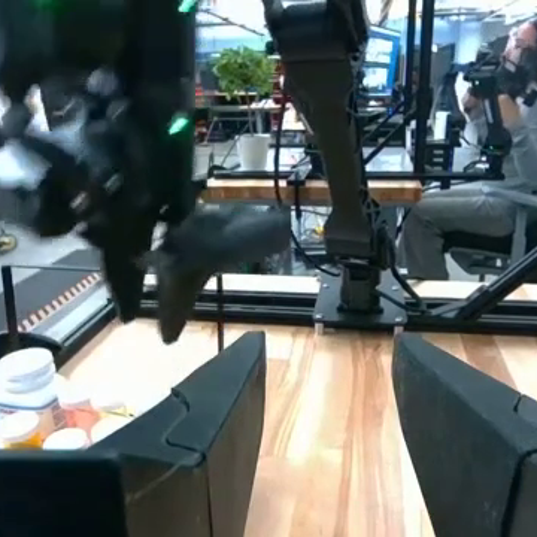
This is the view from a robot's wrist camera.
How far to the side of the end effector does the white bottle at pixel (24,393) lie? Roughly is fine. Reply in plain English.
0.21 metres left to line up with the white bottle at pixel (24,393).
sideways + vertical offset from gripper axis to the small bottle at pixel (17,427)
Roughly is fine. Reply in plain English.
Jog 0.21 metres left and 0.16 metres down.
Check the wrist cam and decide if the hand goes up or down to aim at the white bottle at pixel (24,393). Reply in plain English.
Go down to aim at the white bottle at pixel (24,393).
